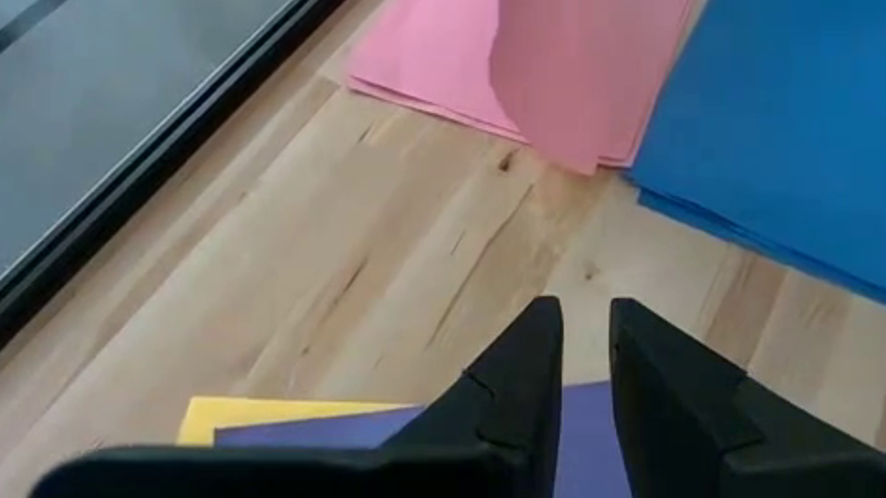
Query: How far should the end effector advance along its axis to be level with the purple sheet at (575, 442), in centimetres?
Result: 18.7
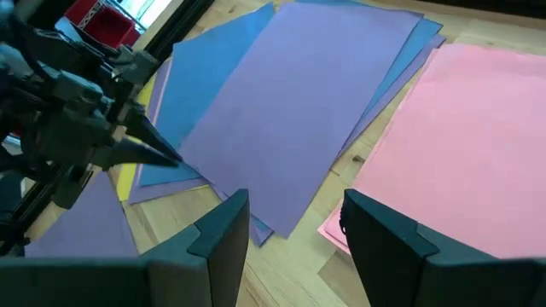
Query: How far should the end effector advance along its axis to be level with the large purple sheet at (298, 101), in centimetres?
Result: 26.7
